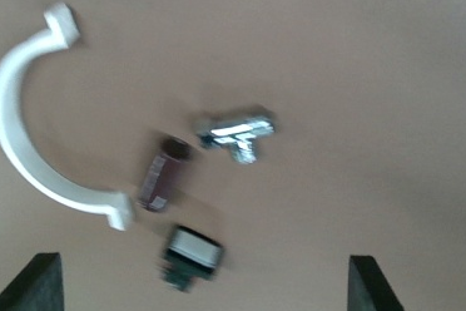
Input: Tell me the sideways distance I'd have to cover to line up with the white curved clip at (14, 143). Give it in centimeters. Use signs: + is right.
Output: -18.5
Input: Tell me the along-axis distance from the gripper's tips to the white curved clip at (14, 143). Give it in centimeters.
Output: 26.2
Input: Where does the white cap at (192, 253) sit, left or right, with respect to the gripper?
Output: left
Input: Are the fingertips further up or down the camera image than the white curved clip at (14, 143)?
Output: down
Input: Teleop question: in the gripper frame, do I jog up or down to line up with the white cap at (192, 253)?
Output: down
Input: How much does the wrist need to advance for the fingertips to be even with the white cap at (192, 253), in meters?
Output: 0.257
